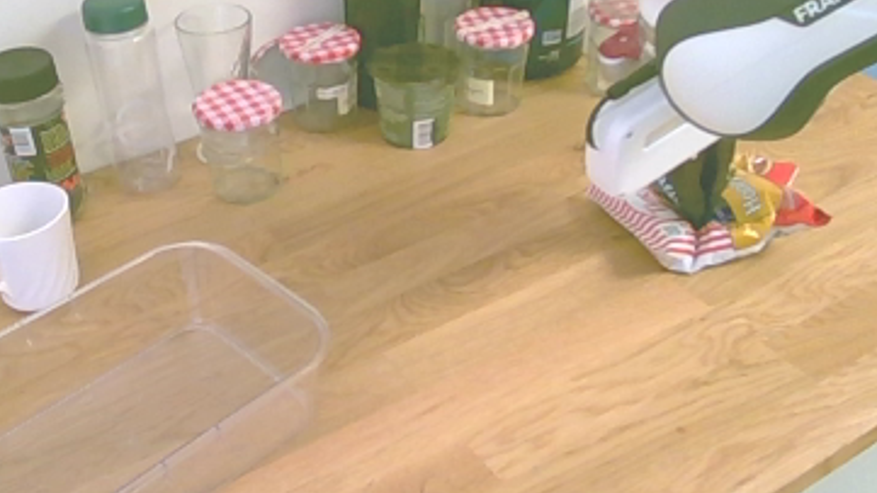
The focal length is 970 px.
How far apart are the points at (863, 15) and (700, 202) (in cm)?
35.0
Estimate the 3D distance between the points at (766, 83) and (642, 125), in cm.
17.7
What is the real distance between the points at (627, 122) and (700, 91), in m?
0.145
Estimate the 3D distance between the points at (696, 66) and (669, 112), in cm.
16.8
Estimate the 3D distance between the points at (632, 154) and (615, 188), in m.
0.029
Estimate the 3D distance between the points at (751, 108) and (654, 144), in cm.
18.4
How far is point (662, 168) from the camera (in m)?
0.715
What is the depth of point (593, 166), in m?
0.710
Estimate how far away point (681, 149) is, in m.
0.712
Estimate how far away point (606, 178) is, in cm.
70.3
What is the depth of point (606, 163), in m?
0.694
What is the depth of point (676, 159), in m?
0.716
